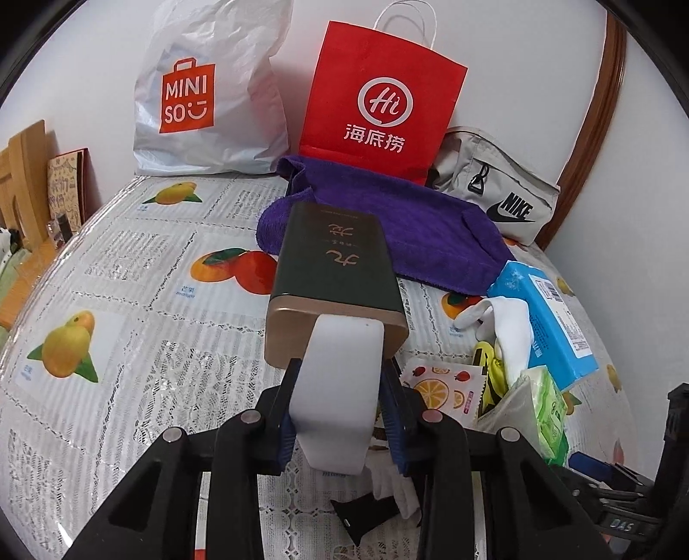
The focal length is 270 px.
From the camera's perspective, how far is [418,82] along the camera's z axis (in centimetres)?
28.8

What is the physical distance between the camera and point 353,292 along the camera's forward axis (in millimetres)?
148

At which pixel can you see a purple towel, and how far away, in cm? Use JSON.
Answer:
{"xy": [409, 233], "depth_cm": 34.3}

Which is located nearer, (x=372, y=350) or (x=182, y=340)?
(x=372, y=350)

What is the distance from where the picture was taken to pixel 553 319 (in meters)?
0.205

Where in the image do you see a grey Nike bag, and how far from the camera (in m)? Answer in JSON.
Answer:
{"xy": [495, 194], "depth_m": 0.414}

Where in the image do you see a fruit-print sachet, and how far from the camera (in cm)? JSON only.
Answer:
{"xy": [439, 388], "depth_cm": 16.0}

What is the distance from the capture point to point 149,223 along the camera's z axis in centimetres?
23.4

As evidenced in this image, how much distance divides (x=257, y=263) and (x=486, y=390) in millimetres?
220

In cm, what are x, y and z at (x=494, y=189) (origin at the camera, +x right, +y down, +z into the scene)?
(29.3, -21.0, 41.0)

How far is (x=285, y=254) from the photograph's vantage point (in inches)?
6.33

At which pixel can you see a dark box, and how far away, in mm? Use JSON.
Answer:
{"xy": [336, 263], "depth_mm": 162}

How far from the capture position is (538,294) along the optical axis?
0.227 meters

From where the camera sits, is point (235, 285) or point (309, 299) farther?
point (235, 285)

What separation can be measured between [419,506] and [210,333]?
18.4 centimetres

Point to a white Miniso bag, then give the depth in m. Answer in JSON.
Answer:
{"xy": [207, 95], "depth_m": 0.220}

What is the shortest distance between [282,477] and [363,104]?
44.6 cm

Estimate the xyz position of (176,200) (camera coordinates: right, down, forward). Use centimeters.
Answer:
(-20.9, -12.6, 27.3)

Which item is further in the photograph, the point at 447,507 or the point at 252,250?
the point at 252,250

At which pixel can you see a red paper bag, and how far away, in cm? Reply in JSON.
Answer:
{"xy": [379, 108], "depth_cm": 32.4}

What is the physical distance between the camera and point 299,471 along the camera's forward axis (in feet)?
0.415

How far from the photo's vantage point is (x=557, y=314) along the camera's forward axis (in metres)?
0.213

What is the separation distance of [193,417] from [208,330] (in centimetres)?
6.7
